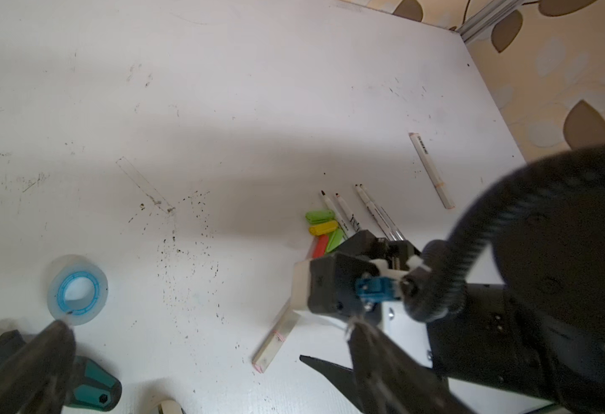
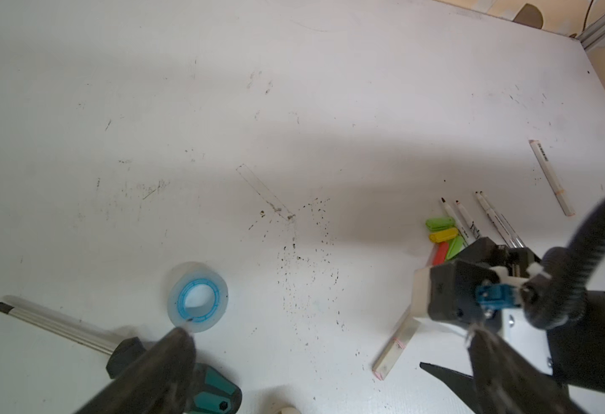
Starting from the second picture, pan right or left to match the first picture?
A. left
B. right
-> B. right
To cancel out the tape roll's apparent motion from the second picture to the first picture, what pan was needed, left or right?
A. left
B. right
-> A. left
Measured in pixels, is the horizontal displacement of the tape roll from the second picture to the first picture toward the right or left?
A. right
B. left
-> B. left
